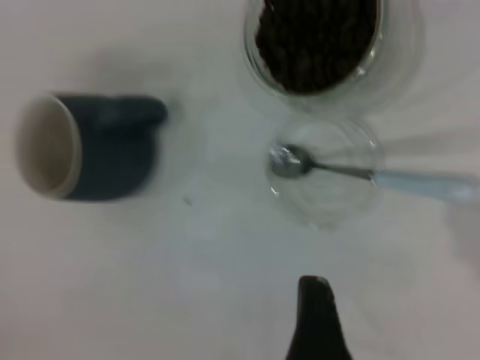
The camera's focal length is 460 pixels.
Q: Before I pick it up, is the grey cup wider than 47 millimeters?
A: Yes
